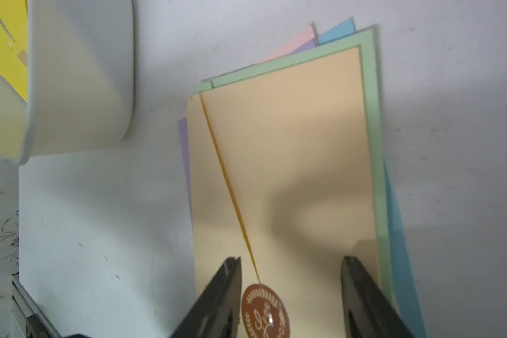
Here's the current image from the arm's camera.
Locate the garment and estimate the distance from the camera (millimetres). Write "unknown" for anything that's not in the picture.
unknown
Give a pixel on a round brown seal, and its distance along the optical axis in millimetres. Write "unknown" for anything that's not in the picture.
x=265, y=315, 123 millimetres
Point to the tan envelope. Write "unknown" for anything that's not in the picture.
x=294, y=144
